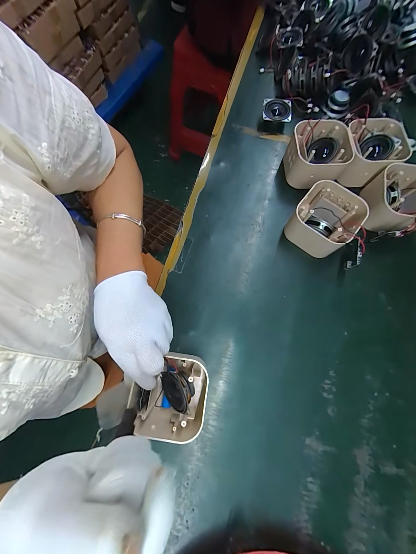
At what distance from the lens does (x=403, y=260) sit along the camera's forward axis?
35.3 cm

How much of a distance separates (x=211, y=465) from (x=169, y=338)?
18.0 centimetres

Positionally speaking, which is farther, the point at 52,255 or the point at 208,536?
the point at 208,536

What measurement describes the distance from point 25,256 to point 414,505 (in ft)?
1.707

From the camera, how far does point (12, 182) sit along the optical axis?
0.174m

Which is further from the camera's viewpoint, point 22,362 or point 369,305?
point 369,305

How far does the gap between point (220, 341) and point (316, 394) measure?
0.495ft

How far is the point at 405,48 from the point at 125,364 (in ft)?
2.572

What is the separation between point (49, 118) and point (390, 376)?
51.5 cm

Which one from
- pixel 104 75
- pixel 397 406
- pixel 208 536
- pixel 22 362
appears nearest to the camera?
pixel 22 362

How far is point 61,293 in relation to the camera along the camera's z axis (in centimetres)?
21.0

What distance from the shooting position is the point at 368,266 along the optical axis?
343mm

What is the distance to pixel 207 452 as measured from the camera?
0.285 metres

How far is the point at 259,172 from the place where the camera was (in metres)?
0.393

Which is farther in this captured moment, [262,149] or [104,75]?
[104,75]

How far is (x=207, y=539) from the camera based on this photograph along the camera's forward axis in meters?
0.265

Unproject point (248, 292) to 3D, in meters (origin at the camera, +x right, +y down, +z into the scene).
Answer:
(0.064, 0.025, 0.342)

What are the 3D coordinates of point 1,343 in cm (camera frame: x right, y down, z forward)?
(-17.0, 5.5, 17.8)

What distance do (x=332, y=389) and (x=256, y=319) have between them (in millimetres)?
139

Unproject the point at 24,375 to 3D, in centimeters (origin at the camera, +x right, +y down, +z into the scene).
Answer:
(-16.6, 8.9, 19.6)

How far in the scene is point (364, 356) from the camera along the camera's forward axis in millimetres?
317

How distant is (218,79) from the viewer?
800 mm

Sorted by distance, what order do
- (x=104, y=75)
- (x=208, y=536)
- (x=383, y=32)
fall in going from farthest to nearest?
(x=104, y=75), (x=383, y=32), (x=208, y=536)
